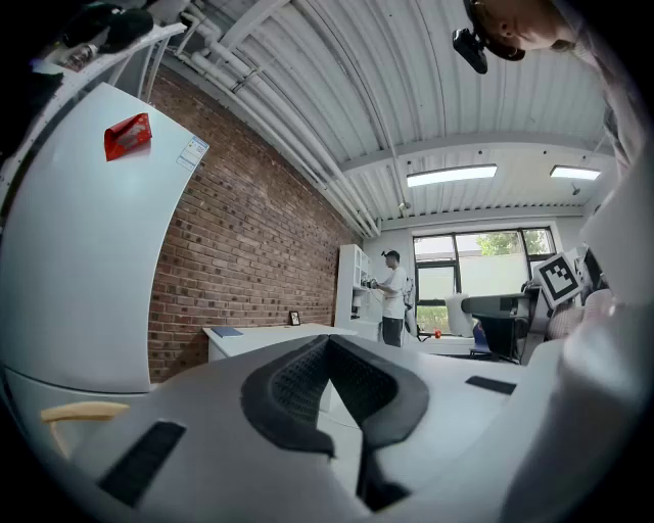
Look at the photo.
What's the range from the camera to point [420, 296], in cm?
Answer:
302.4 cm
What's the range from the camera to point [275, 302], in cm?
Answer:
140.5 cm
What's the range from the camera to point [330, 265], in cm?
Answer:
228.1 cm
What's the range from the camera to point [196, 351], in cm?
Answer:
77.6 cm
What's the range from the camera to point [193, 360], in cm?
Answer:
74.6 cm
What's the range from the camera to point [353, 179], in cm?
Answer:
221.9 cm
